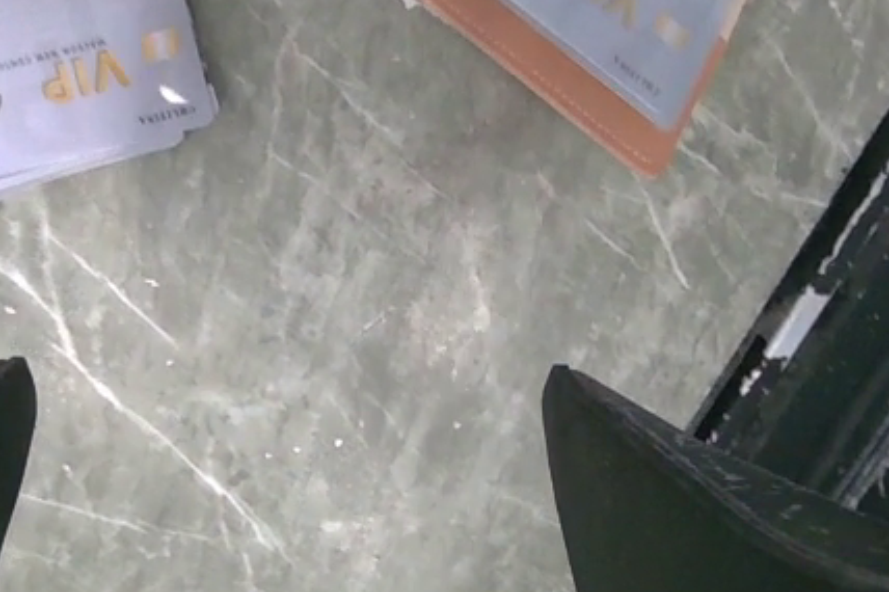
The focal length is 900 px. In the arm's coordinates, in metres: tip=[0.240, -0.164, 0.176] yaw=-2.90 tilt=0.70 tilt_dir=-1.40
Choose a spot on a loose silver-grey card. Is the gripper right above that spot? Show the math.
Loose silver-grey card: pixel (48, 86)
Going straight down, the gripper lands at: (276, 240)
Offset right in the picture ≈ -0.072 m
Offset up in the picture ≈ 0.052 m
Picture right, in the arm's axes = (cos(yaw), sin(yaw)) = (cos(-2.90), sin(-2.90)) = (-0.971, -0.239)
Picture up, in the arm's axes = (-sin(yaw), cos(yaw)) = (0.239, -0.971)
Move = offset right × picture right + offset up × picture up = -0.072 × (-0.971, -0.239) + 0.052 × (0.239, -0.971) = (0.082, -0.033) m
Goal = tip + move = (0.240, -0.164) + (0.082, -0.033) = (0.322, -0.197) m
Distance to move = √(0.082² + (-0.033)²) = 0.088 m
Lined up (within 0.02 m)? 0.088 ≥ 0.02, so no
